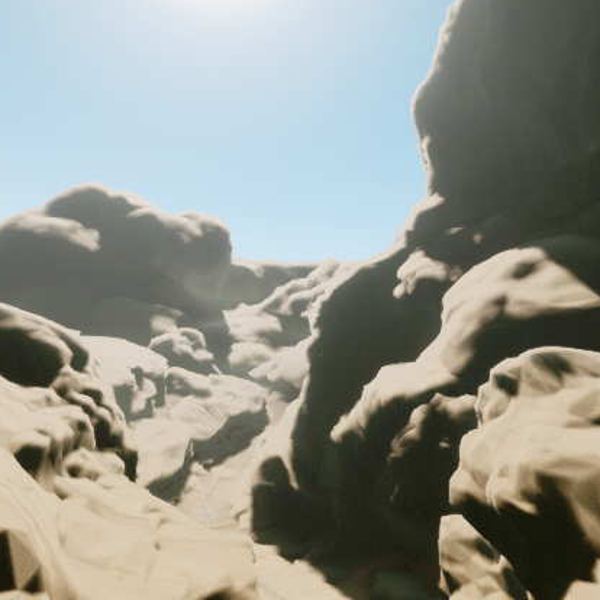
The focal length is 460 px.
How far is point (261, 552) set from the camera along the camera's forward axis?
30766 millimetres

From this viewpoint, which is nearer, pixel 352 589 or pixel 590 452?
pixel 590 452

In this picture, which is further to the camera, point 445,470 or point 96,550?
point 445,470

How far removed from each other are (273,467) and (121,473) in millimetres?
25953

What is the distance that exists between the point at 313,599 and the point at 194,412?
1146 inches

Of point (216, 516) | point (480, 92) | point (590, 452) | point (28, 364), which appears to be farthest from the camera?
point (216, 516)

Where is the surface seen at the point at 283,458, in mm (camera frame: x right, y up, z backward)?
(-1057, -11628, -35135)

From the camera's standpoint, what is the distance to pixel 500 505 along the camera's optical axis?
1024cm

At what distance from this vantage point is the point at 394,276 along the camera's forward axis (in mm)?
35622

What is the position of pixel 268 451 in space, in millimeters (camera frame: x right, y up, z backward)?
(-2212, -11546, -36635)

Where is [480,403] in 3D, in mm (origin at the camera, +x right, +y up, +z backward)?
(5766, -3258, -14479)

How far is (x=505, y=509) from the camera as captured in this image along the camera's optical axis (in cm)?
1015

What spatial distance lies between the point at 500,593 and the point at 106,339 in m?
51.6

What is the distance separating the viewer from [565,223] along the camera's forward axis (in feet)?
92.0

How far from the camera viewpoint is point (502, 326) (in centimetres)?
2209

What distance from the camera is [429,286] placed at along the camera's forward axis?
3032 centimetres

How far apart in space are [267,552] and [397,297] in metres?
18.7

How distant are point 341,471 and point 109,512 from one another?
21597mm

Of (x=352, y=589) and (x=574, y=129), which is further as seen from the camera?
(x=574, y=129)

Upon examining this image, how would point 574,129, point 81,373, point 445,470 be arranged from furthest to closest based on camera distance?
point 574,129
point 445,470
point 81,373

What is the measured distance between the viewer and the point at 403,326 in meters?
32.8

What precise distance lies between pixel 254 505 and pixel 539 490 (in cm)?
3158

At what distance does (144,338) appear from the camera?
70.4 m
